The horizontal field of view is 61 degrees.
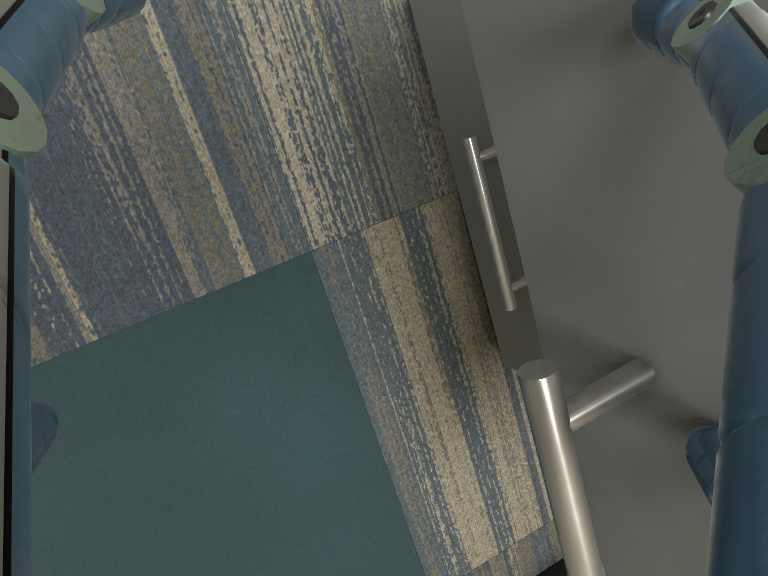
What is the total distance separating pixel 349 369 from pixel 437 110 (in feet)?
1.005

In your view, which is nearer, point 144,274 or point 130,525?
point 144,274

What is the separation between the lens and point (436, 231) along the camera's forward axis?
0.756 metres

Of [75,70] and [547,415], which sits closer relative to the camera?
[547,415]

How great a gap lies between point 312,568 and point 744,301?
809 mm

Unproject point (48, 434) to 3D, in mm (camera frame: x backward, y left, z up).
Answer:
(-177, 91, -40)

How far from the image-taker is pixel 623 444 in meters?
0.237

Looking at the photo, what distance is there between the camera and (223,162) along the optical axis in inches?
25.33

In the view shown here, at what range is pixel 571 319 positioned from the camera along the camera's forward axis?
235 mm

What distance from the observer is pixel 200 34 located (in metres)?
0.610

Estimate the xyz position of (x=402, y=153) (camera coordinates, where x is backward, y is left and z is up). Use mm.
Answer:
(-718, -20, 147)

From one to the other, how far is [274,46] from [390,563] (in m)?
0.626

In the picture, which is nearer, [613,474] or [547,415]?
[547,415]

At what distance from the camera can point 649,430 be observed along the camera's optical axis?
220 millimetres

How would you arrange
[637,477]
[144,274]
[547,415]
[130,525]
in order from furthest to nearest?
[130,525] > [144,274] > [637,477] > [547,415]

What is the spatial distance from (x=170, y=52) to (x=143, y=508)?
0.458 m

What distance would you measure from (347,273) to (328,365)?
0.349 ft

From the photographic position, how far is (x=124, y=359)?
64.5 cm

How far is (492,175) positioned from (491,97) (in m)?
0.417

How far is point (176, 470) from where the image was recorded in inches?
27.20

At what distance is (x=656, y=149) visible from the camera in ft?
0.549

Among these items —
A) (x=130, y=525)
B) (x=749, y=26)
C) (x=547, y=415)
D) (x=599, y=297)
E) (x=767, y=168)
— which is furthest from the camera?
(x=130, y=525)

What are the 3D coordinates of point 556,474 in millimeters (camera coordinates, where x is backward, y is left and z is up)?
(-197, -52, -56)
